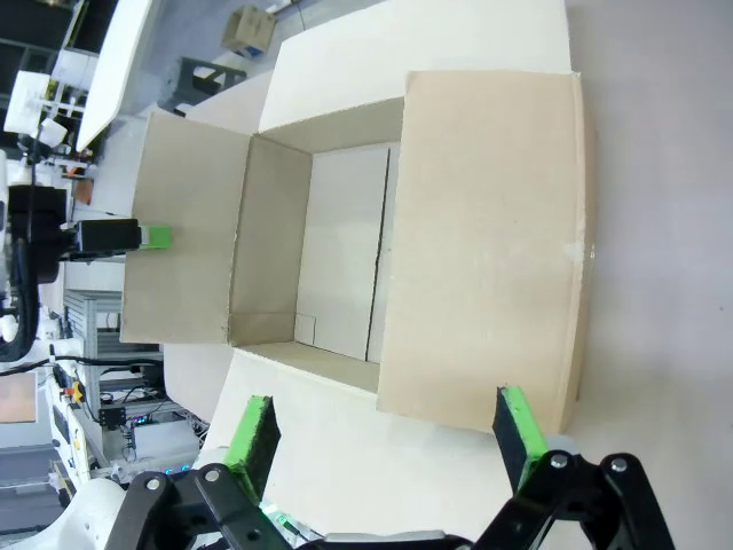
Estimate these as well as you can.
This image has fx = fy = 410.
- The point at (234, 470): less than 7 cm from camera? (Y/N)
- N
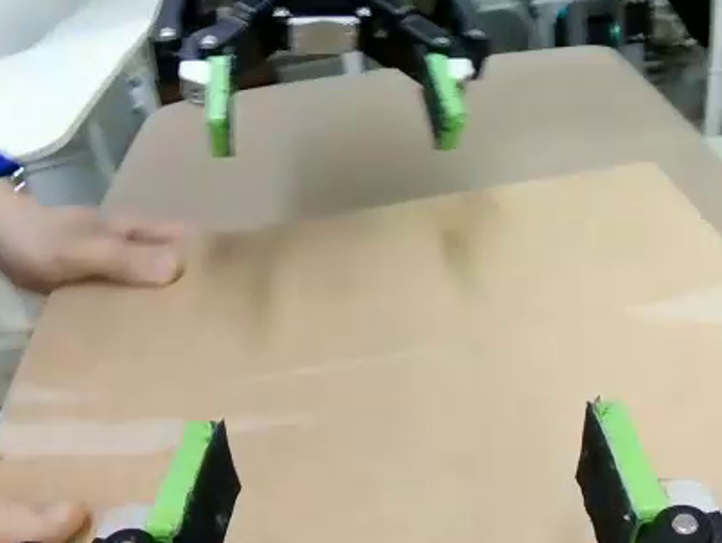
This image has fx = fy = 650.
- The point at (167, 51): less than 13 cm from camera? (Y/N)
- N
